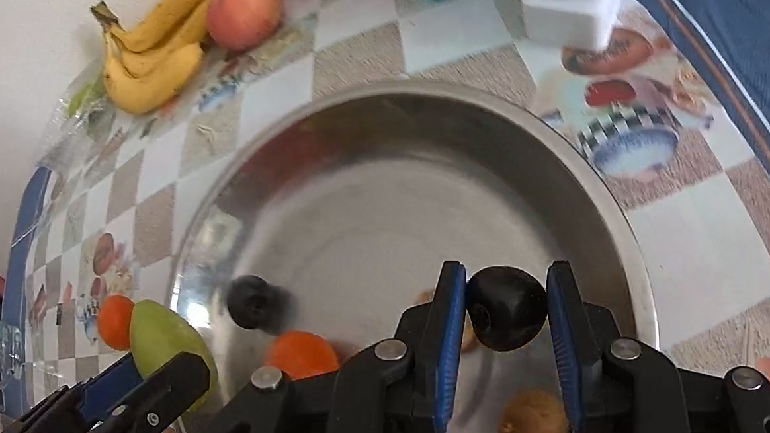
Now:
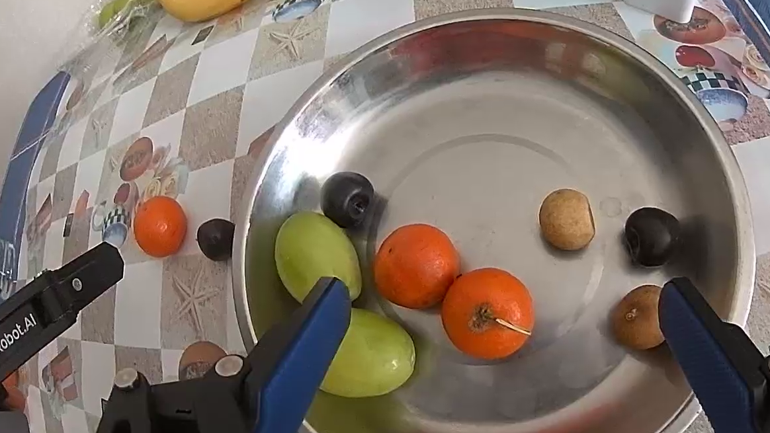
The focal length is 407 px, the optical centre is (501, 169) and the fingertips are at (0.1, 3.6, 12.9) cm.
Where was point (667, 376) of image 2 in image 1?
out of view
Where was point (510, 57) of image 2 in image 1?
[391, 134]
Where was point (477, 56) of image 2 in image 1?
[356, 139]
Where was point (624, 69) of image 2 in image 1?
[499, 130]
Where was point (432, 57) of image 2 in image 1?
[313, 147]
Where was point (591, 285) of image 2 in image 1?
[477, 387]
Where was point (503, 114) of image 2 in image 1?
[388, 198]
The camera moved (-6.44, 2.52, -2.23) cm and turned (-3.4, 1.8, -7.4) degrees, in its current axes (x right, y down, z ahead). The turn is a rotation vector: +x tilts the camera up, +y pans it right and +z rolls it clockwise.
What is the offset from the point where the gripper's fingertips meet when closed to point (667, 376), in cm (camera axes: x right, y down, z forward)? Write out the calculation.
Same point in image 1: out of view, so can't triangulate
Estimated depth ≈ 13.9 cm
Right of the camera ≈ 6.7 cm
Down from the camera ≈ 8.3 cm
From the fingertips = (right, down, depth) − fingertips = (6.7, 8.3, 13.9) − (0.1, 3.6, 12.9) = (6.6, 4.7, 1.0) cm
Between the fingers? no
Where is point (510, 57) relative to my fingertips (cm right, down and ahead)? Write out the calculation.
Same point in image 1: (391, 134)
Lens distortion: small
Without the rotation = (391, 134) rotated by (3.4, -1.8, 7.4) degrees = (383, 94)
Shift in x = 383 − 510 = -127 px
Pixels from centre = 383 − 501 = -118 px
Depth = (focal length × move right − pixels from centre × move ahead) / shift = (407 × (-6.44) − (-118) × (-2.23)) / (-127) = (-2621.08 − 263.14) / (-127) = -2884.22 / (-127) = 22.7 cm
Right of the camera ≈ 0.5 cm
Down from the camera ≈ -6.4 cm
From the fingertips = (right, down, depth) − fingertips = (0.5, -6.4, 22.7) − (0.1, 3.6, 12.9) = (0.4, -10.0, 9.8) cm
Between the fingers? no
